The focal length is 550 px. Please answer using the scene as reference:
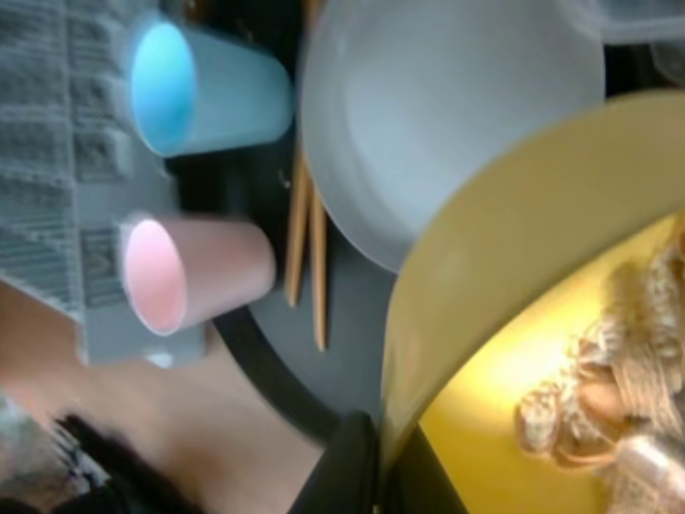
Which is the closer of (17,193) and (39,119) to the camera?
(39,119)

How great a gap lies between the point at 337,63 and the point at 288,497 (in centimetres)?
33.8

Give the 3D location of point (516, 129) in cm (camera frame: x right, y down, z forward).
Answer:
(8.7, -6.4, 26.7)

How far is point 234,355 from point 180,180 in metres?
0.15

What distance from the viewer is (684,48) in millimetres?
209

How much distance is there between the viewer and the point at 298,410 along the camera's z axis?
40.6 centimetres

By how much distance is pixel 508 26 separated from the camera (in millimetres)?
261

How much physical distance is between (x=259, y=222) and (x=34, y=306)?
0.54 m

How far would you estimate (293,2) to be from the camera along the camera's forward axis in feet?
1.18

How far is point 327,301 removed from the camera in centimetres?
38.3

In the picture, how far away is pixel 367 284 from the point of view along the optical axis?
353 millimetres

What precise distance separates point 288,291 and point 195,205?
11.6cm

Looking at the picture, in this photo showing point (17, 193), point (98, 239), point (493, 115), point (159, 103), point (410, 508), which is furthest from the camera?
point (17, 193)

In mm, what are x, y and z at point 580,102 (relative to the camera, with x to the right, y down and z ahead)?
(109, -71, 242)

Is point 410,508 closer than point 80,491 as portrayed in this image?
Yes

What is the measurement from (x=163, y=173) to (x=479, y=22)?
0.925 feet

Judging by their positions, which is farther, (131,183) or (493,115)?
(131,183)

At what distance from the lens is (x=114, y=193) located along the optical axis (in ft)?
1.40

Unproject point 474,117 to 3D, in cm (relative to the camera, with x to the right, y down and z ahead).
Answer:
(6.9, -7.3, 28.2)

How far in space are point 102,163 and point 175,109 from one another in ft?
0.33

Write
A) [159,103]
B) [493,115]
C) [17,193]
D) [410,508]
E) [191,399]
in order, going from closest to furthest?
1. [410,508]
2. [493,115]
3. [159,103]
4. [191,399]
5. [17,193]

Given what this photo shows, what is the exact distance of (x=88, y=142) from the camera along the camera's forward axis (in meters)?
0.41

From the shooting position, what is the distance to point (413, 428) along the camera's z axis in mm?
78
